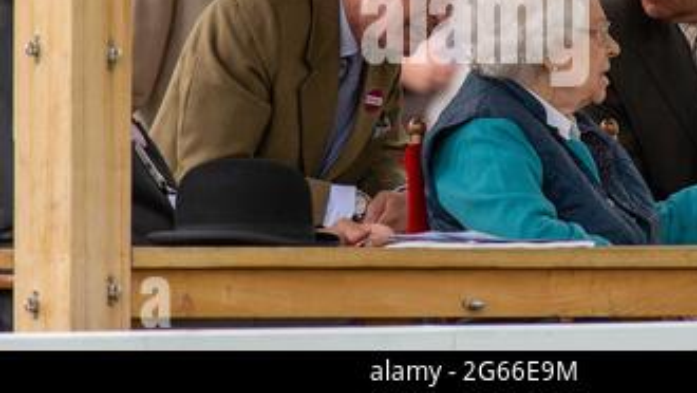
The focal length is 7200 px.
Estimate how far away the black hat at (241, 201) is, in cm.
1327.3
